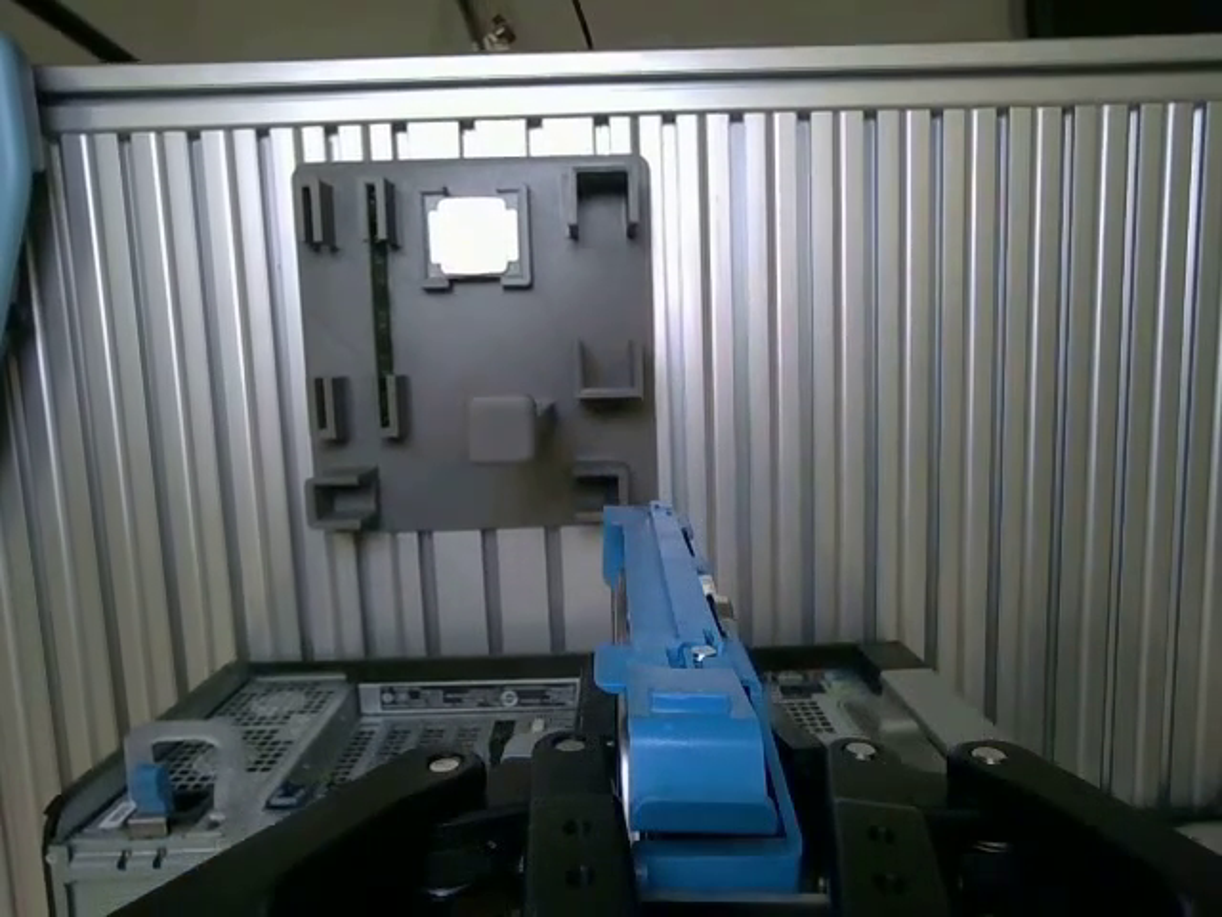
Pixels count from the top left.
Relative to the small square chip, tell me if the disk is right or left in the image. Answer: Right
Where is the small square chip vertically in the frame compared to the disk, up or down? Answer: Up
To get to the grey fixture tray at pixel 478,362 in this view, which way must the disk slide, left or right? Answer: Left
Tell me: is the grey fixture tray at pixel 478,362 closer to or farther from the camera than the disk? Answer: Farther
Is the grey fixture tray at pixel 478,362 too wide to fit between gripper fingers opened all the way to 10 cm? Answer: Yes
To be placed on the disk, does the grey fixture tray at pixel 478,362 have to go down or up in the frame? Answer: Down
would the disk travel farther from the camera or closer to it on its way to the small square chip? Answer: Farther
